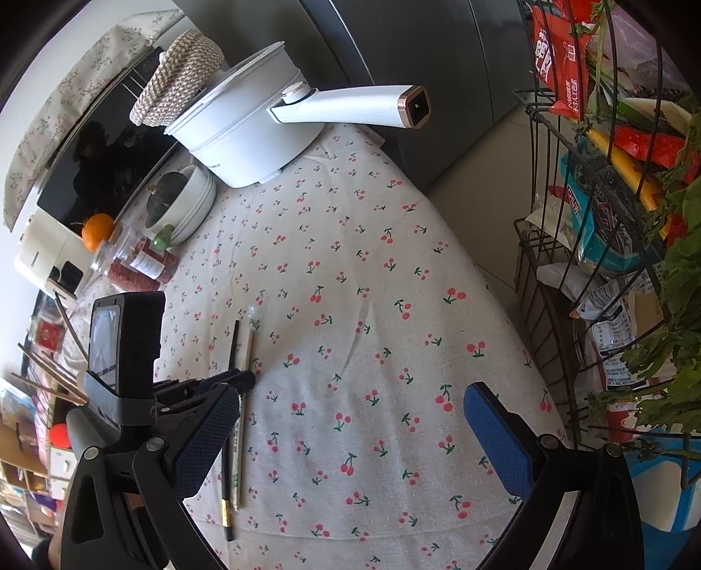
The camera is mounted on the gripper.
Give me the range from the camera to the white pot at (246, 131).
Depth: 28.6 centimeters.

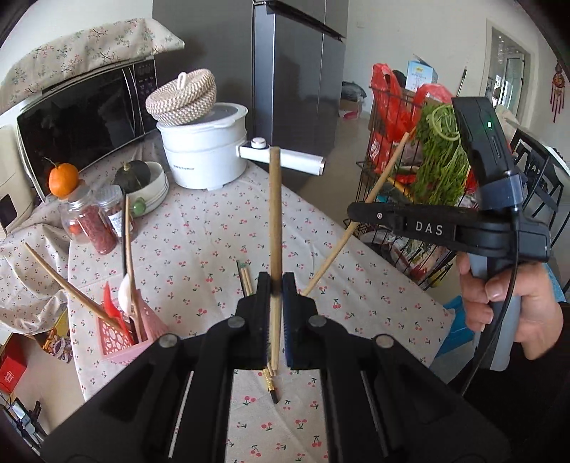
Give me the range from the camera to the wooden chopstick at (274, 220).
Depth: 13.7 centimeters.

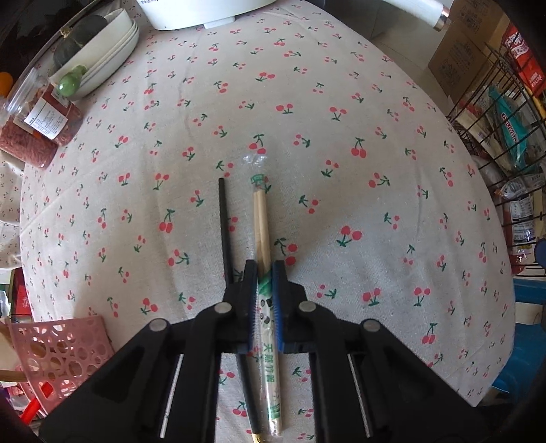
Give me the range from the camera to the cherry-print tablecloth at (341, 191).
Depth: 13.3 centimeters.

